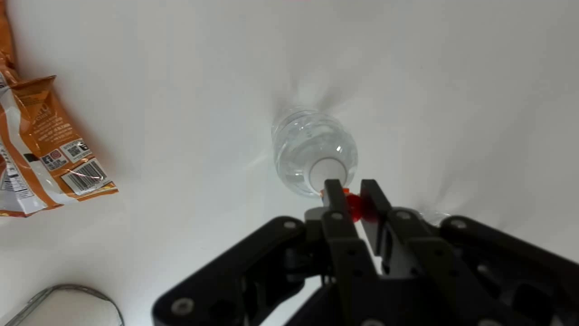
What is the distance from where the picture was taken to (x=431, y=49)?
379mm

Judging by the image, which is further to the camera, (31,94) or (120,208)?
(120,208)

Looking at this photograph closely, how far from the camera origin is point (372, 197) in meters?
0.146

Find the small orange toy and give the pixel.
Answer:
[355, 208]

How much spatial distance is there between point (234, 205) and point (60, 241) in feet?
0.714

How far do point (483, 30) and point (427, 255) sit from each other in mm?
378

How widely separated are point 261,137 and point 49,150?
0.726ft

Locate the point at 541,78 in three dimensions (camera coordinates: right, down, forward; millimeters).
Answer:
(297, -104, 395)

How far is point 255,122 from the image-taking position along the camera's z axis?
38.7 cm

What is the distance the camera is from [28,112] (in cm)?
33.4

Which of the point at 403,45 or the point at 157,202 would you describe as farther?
the point at 157,202

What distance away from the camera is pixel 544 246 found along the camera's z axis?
454mm

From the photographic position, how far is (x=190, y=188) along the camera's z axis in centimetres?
40.2

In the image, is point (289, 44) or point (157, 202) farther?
point (157, 202)

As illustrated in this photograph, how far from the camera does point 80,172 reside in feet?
1.150

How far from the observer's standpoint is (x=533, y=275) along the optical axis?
0.317 ft

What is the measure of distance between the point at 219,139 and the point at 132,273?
0.210 m

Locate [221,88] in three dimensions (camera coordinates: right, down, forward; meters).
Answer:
(-0.079, -0.086, 0.375)
